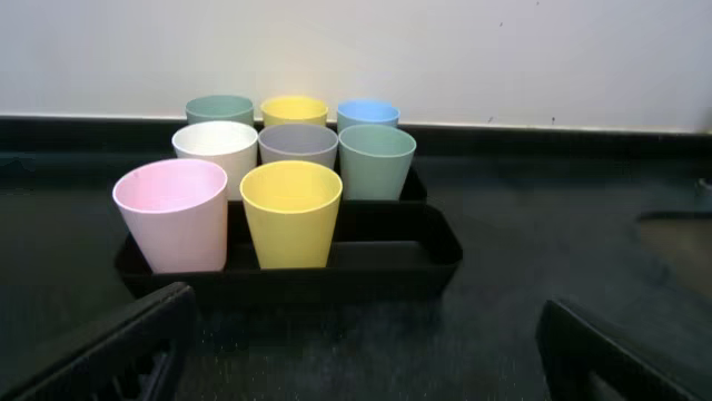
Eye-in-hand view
[INFO] the yellow cup at (290, 188) breadth: 0.06 meters.
[INFO] camera-to-blue cup at (367, 109) distance: 0.44 meters.
[INFO] camera-to-black tray at (396, 251) distance: 0.35 meters.
[INFO] depth reading for the yellow cup at (290, 188): 0.30 meters.
